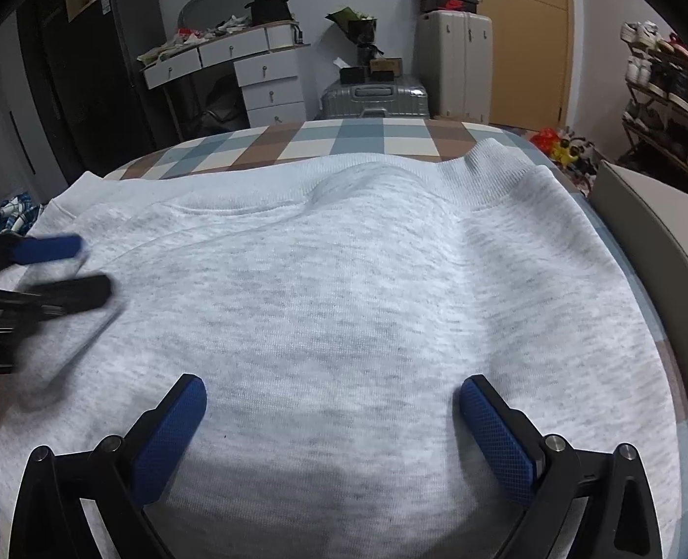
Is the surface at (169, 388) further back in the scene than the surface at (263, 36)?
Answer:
No
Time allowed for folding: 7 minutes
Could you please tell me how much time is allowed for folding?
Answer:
The time allowed for folding is 7 minutes.
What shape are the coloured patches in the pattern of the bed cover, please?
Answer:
Squares or rectangles
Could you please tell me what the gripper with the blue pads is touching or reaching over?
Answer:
A light grey piece of fabric
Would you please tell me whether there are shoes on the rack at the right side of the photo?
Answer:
Yes, there are.
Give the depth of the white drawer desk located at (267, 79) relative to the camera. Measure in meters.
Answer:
The white drawer desk located at (267, 79) sits about 1.276 m away.
